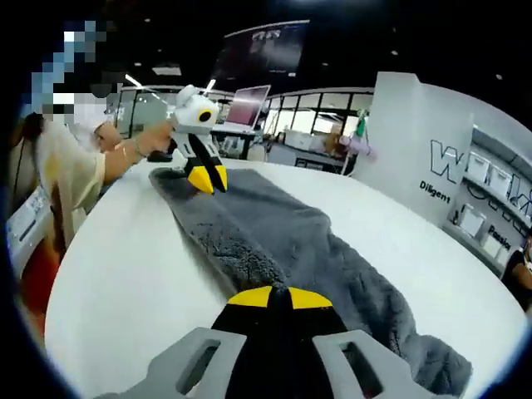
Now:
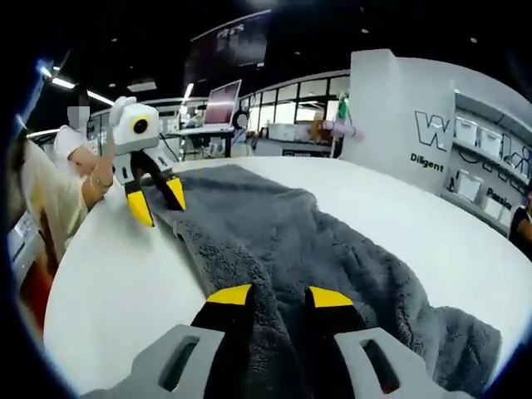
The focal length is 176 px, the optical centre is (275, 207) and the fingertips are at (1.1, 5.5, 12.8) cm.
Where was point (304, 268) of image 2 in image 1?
[317, 287]
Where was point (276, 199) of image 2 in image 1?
[294, 215]
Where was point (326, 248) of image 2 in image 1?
[336, 271]
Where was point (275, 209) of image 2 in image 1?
[293, 226]
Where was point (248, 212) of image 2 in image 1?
[268, 224]
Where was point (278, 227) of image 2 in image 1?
[297, 245]
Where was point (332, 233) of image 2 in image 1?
[343, 258]
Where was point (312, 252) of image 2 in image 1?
[324, 272]
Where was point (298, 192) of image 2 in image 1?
[315, 212]
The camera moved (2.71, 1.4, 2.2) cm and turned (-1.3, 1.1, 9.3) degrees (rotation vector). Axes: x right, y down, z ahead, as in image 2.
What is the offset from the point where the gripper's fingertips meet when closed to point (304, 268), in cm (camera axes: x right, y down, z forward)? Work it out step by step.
Match in image 1: (317, 287)
Lens distortion: too large to triangulate
Estimated depth ≈ 15.7 cm
Right of the camera ≈ 2.7 cm
Down from the camera ≈ 5.8 cm
From the fingertips = (right, down, depth) - fingertips = (2.7, 5.8, 15.7) - (1.1, 5.5, 12.8) = (1.6, 0.3, 2.9) cm
Between the fingers? no
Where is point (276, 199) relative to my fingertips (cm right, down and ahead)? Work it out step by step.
Match in image 1: (294, 215)
Lens distortion: small
Without the rotation = (294, 215) rotated by (1.3, -1.1, -9.3) degrees = (291, 208)
Parallax in x = 291 - 276 = 15 px
Pixels from centre = 291 - 275 = 16 px
Depth = (focal length * move right - pixels from centre * move ahead) / parallax = (176 * 2.71 - 16 * 2.2) / 15 = (476.96 - 35.2) / 15 = 441.76 / 15 = 29.5 cm
Right of the camera ≈ 0.1 cm
Down from the camera ≈ -1.2 cm
From the fingertips = (right, down, depth) - fingertips = (0.1, -1.2, 29.5) - (1.1, 5.5, 12.8) = (-1.0, -6.7, 16.7) cm
Between the fingers? no
